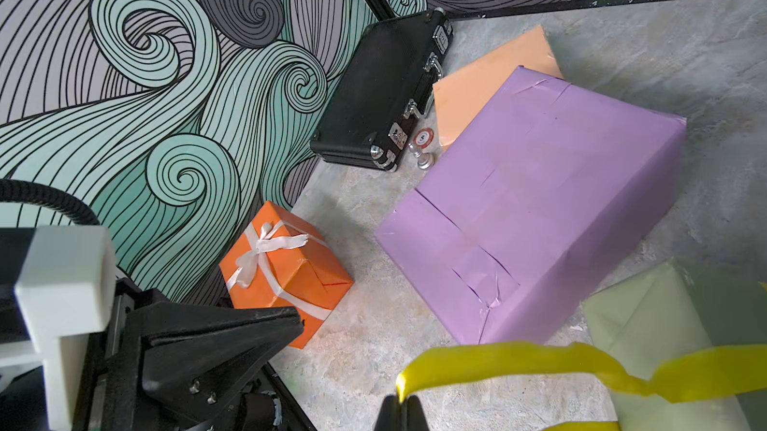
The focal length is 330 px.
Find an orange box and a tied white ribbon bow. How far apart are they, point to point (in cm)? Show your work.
Orange box: at (294, 287), depth ~ 45.8 cm
Tied white ribbon bow: at (264, 247), depth ~ 49.8 cm
Offset in the image plane ~ 7.7 cm
Depth offset = 49.8 - 45.8 = 4.0 cm
Straight-line distance = sqrt(offset in the image plane**2 + depth offset**2) = sqrt(7.7**2 + 4.0**2) = 8.7 cm
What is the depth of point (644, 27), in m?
0.442
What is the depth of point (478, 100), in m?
0.454
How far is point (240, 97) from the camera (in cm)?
63.9
